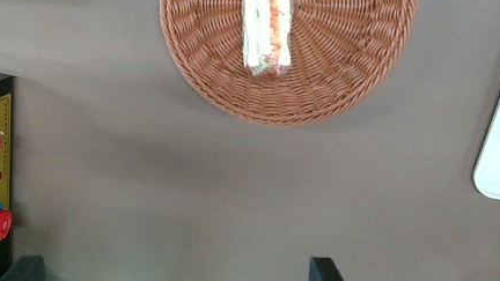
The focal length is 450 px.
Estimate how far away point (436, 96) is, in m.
0.58
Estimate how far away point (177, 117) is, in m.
0.63
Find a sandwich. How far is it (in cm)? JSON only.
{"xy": [267, 13], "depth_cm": 49.2}
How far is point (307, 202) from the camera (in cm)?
65.0
